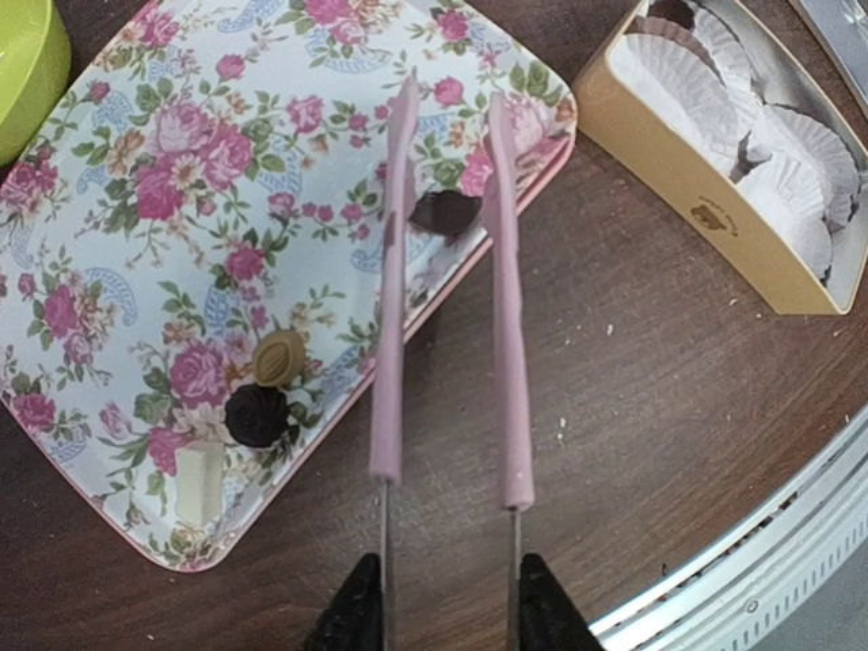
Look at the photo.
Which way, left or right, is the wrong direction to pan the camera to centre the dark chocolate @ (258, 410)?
right
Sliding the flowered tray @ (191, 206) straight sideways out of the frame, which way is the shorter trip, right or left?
left
